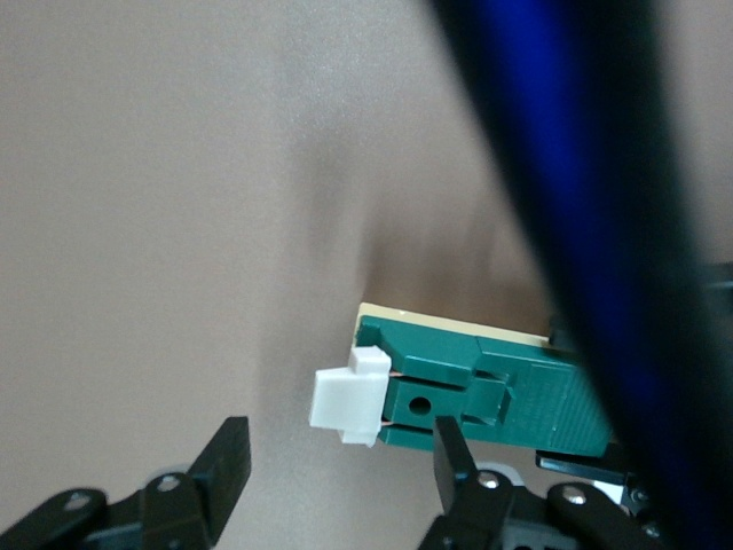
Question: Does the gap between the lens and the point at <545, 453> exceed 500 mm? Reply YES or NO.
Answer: NO.

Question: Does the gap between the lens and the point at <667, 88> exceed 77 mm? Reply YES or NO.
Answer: YES.

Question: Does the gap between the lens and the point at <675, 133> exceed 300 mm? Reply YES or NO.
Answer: NO.

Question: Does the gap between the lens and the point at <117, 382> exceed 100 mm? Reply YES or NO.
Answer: YES.

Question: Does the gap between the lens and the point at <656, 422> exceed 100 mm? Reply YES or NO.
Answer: YES.

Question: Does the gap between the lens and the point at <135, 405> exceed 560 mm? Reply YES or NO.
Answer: NO.

